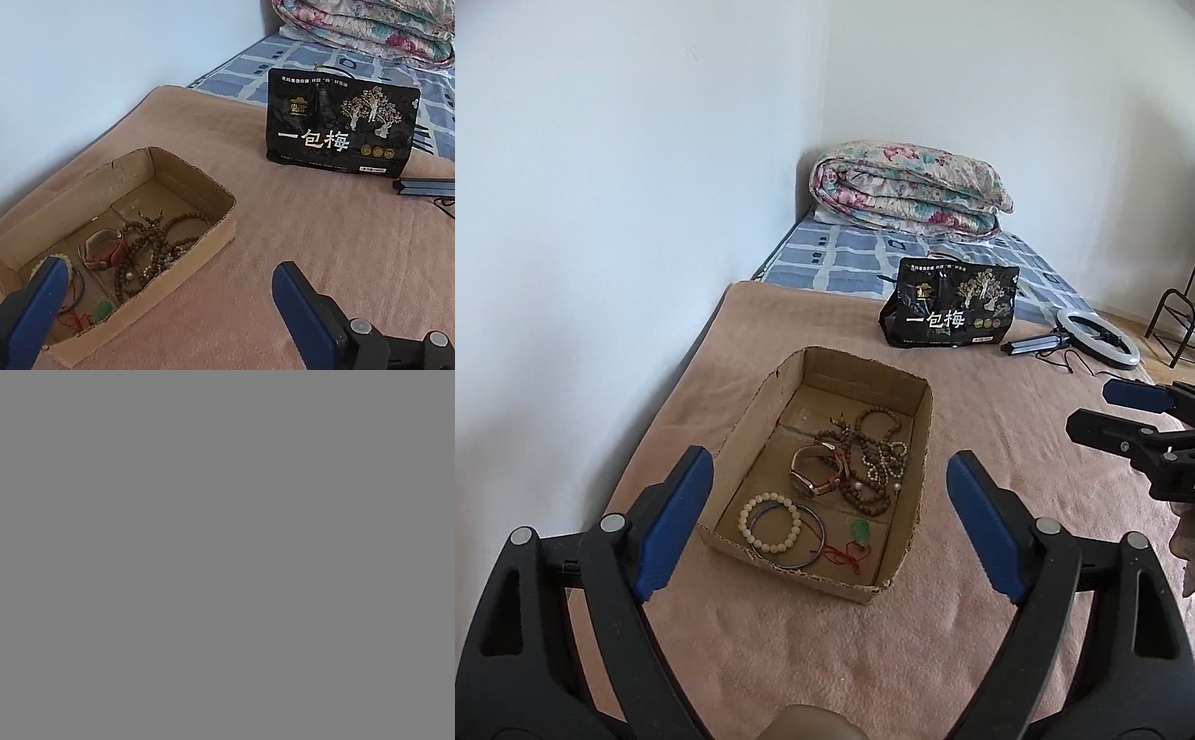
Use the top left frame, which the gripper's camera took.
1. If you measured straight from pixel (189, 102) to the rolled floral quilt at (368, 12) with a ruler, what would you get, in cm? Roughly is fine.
77
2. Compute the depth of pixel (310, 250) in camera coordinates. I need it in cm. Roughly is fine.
36
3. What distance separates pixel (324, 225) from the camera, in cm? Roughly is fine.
39
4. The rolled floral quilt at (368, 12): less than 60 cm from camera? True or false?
False
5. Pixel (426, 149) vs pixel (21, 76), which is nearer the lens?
pixel (21, 76)
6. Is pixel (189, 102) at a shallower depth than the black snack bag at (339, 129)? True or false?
False
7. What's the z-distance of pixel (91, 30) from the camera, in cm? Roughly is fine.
45
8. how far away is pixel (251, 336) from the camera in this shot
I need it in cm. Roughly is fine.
28
